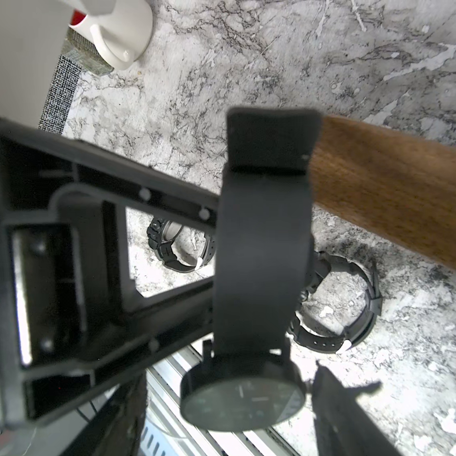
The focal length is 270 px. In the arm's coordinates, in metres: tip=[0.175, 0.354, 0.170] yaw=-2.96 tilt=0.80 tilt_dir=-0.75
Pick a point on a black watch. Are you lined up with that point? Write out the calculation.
Black watch: at (161, 245)
Where the gripper would land, going straight down: (329, 321)
Gap right in the picture: about -0.170 m
Gap up in the picture: about 0.067 m
Picture right, in the arm's axes = (cos(yaw), sin(yaw)) = (cos(-2.96), sin(-2.96)) = (-0.984, -0.181)
Picture up, in the arm's axes = (-sin(yaw), cos(yaw)) = (0.181, -0.984)
Move = gap right * picture right + gap up * picture up = -0.170 * (-0.984, -0.181) + 0.067 * (0.181, -0.984) = (0.179, -0.035) m
New position = tip + move = (0.175, 0.354) + (0.179, -0.035) = (0.354, 0.319) m
Length of the move = sqrt(0.179^2 + (-0.035)^2) = 0.182 m
Lined up (within 0.02 m)? 0.182 >= 0.02, so no
